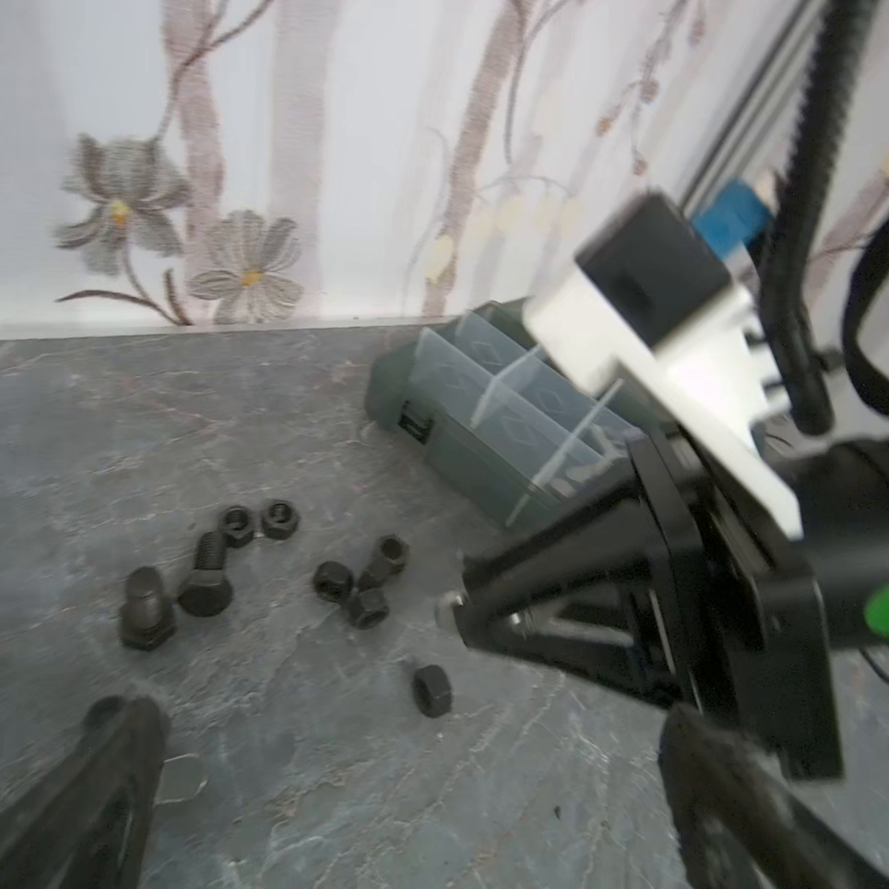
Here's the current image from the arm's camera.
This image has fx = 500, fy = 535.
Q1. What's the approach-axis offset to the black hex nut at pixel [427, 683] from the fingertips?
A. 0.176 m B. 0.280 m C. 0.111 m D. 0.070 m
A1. C.

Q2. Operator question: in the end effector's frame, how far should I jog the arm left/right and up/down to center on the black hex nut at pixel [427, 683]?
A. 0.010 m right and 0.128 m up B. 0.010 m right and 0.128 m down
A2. B.

